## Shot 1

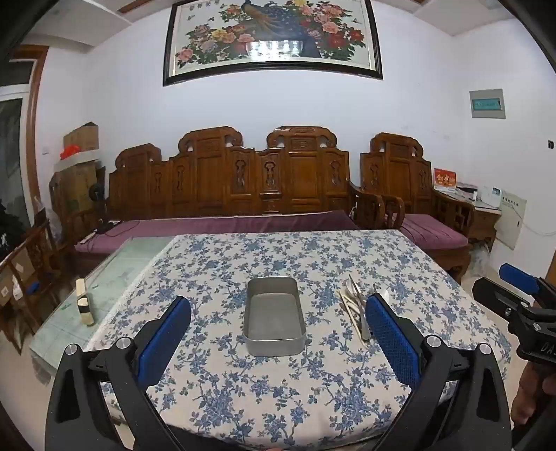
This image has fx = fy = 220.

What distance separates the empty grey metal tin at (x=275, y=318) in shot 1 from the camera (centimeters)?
47
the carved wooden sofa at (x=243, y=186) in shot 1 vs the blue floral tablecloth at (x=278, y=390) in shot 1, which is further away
carved wooden sofa
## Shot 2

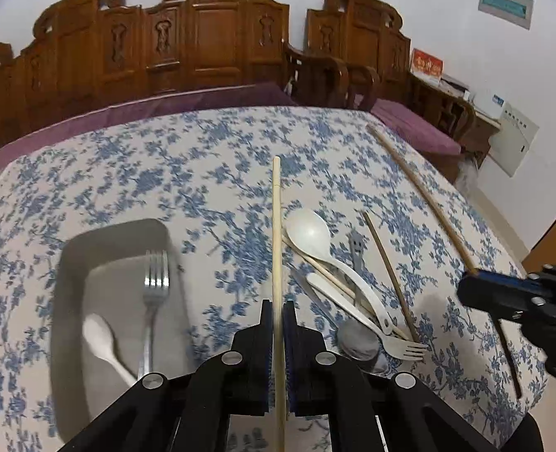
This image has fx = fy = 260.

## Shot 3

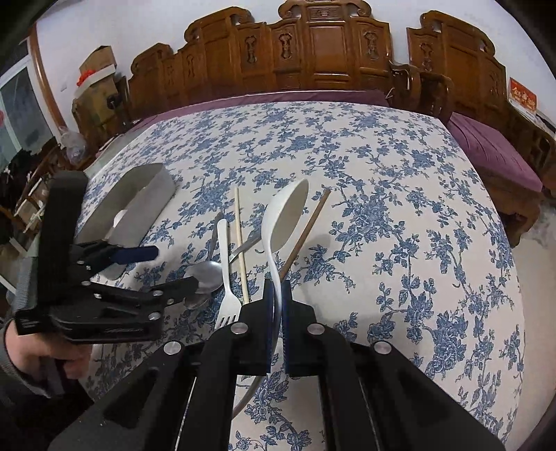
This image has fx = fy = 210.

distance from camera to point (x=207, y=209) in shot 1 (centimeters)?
157
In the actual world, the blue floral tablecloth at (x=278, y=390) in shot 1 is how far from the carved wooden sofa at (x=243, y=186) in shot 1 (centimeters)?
141
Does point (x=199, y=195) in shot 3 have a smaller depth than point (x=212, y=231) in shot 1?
yes
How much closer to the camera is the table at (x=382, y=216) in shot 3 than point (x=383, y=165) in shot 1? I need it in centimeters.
128
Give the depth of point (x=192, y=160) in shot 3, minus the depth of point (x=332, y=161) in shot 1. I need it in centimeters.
-112
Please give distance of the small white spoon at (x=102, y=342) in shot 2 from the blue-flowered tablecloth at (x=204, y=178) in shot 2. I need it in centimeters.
27
